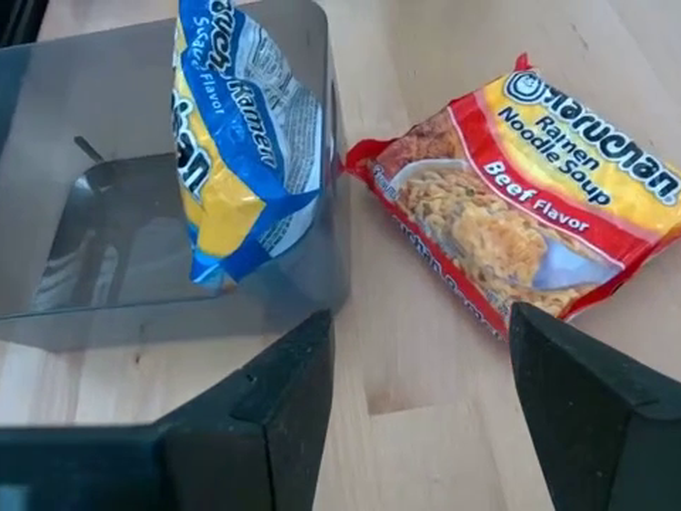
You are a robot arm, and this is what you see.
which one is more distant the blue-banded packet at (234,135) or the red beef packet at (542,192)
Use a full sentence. Of the blue-banded packet at (234,135) and the red beef packet at (542,192), the camera is farther from the red beef packet.
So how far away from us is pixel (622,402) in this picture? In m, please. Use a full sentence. Judging by eye, pixel (622,402) is 0.061 meters from the camera.
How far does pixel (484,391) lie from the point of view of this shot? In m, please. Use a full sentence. Pixel (484,391) sits 0.191 meters from the camera.
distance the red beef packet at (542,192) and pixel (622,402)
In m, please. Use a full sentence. The vector from the red beef packet at (542,192) to pixel (622,402) has a length of 0.152 meters.
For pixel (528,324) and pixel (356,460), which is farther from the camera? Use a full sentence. Given pixel (528,324) and pixel (356,460), the farther one from the lens is pixel (356,460).
